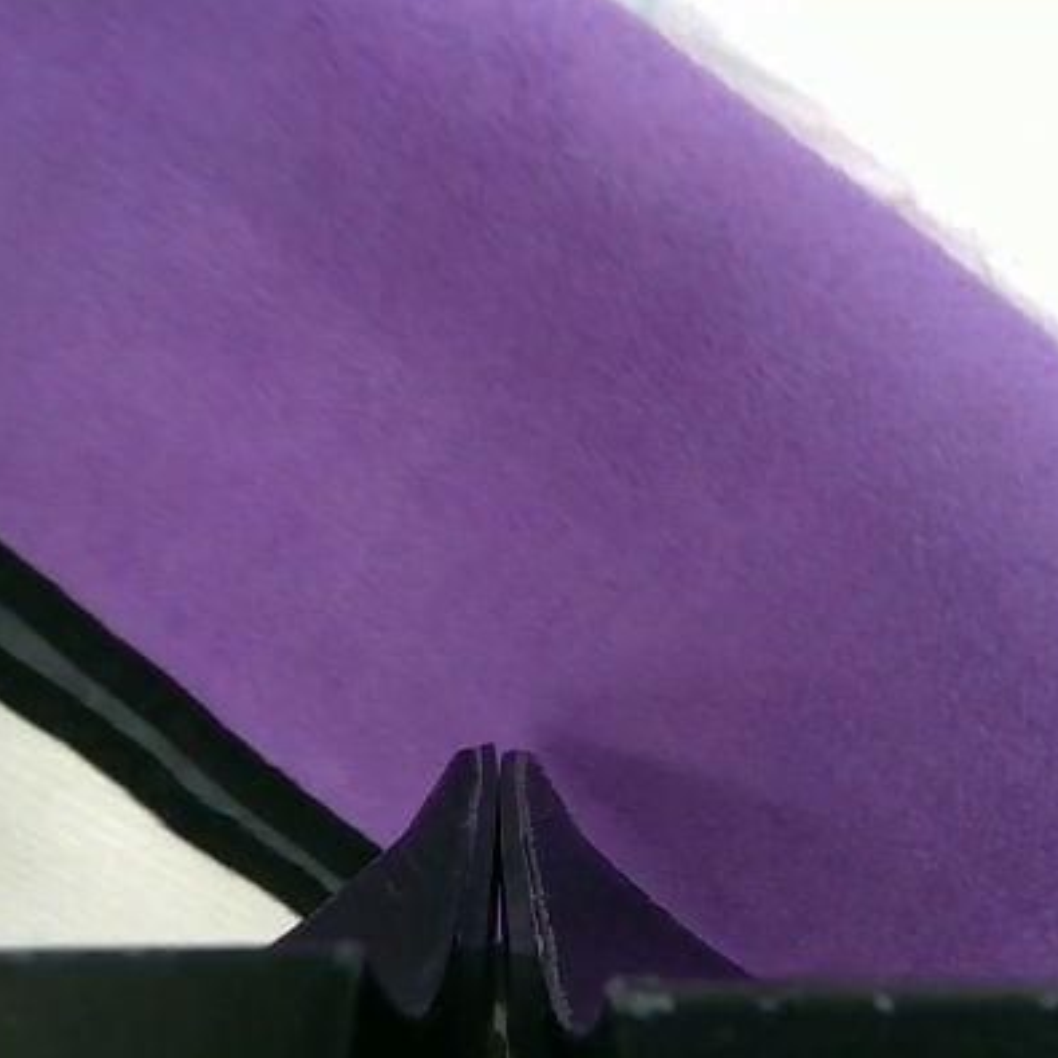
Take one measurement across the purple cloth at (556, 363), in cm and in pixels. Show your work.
True span ≈ 12.4 cm
Endpoints: (255, 743), (754, 116)
Span in pixels = √((754 − 255)² + (743 − 116)²) = 801 px
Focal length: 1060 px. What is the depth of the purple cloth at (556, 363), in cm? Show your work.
Depth = focal length × true span / span in pixels = 1060 × 12.4 / 801 = 16.4 cm
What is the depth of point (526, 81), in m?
0.135
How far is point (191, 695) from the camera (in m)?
0.186
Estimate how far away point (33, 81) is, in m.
0.157
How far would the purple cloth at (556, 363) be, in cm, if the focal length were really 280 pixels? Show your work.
Depth = focal length × true span / span in pixels = 280 × 12.4 / 801 = 4.3 cm
